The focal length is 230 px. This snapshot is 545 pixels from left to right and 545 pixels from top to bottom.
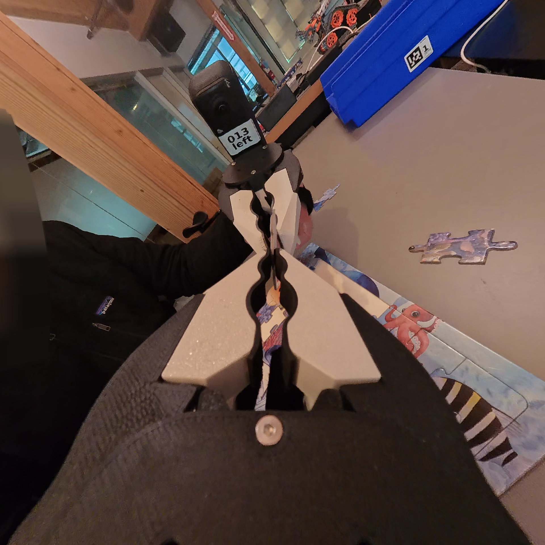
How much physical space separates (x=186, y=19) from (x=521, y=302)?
6802mm

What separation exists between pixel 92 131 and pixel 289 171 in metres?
0.801

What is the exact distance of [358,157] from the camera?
0.424m

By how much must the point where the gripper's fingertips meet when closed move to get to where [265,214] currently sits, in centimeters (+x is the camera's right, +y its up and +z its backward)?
(-0.8, 4.6, -8.9)

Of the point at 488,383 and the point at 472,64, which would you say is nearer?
the point at 488,383

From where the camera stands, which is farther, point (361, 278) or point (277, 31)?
point (277, 31)

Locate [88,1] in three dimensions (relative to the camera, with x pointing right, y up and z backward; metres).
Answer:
(-2.605, 3.829, -3.235)

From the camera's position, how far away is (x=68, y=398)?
1.035 ft

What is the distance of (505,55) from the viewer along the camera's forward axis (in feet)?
0.965

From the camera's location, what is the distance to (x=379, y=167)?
355mm

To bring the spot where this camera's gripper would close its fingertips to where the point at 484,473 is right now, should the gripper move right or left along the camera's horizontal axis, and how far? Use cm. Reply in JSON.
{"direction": "right", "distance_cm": 11.3}

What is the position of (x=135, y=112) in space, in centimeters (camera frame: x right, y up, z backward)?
(-209.2, 244.8, -349.9)

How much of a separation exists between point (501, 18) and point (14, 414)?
86.4 cm

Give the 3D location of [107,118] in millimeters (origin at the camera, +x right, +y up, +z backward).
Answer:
(-537, 499, -743)

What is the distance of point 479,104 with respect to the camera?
28.0 centimetres

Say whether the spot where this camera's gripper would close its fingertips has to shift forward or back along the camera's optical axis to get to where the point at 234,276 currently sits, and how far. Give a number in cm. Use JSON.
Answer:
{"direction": "back", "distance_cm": 4.7}

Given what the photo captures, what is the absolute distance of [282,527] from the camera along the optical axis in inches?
1.48

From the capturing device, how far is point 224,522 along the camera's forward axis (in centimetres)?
3.8

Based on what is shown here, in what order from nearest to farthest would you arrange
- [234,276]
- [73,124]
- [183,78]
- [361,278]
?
[234,276]
[361,278]
[73,124]
[183,78]

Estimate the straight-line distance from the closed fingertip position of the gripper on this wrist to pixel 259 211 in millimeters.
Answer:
94

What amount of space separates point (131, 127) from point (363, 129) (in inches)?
30.93

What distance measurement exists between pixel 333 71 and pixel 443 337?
0.686 meters

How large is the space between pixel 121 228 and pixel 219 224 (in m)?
2.360

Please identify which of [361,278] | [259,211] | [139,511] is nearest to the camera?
[139,511]

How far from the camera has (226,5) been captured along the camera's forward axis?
469.8cm

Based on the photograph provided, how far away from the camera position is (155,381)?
0.206 feet

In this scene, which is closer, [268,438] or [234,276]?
[268,438]
